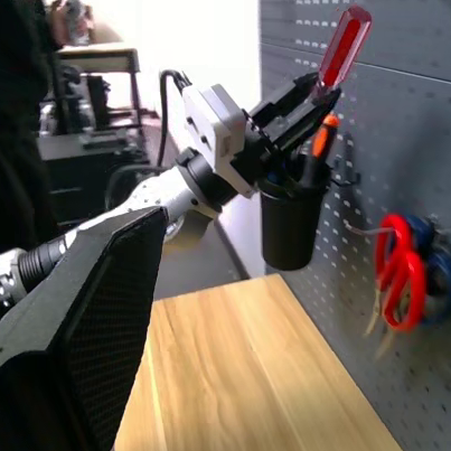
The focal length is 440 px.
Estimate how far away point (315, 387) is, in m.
0.551
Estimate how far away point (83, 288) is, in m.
0.067
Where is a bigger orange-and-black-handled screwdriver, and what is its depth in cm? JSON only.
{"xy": [323, 140], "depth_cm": 45.6}
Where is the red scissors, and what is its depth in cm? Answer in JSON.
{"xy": [401, 265], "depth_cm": 33.4}
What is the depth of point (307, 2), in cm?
52.1
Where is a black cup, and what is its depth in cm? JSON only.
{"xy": [291, 206], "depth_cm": 44.4}
